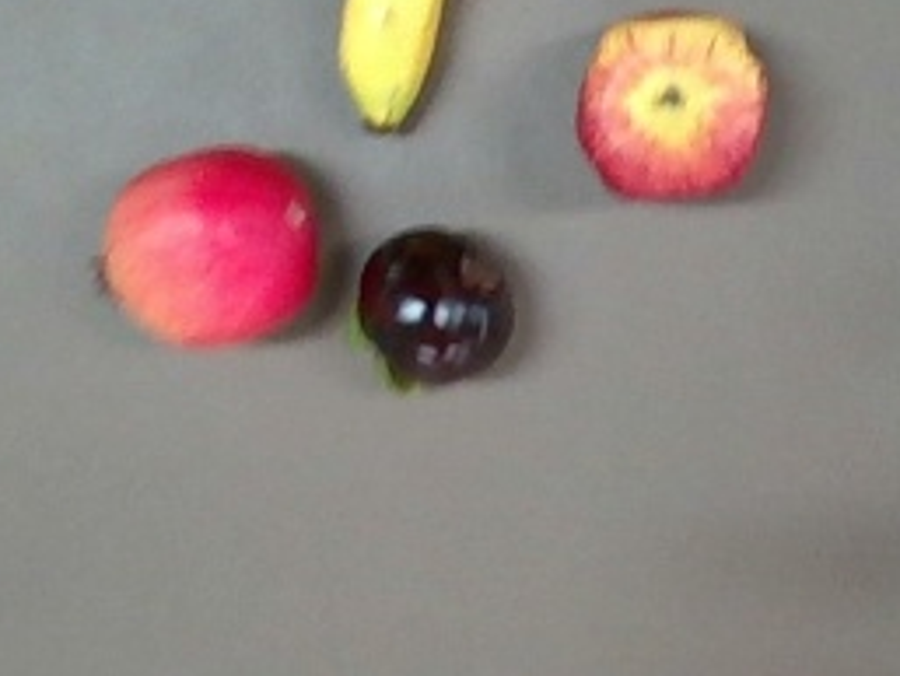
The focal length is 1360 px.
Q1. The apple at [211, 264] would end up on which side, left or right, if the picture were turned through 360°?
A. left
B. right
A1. A

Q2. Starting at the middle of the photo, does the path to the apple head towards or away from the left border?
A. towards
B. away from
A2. A

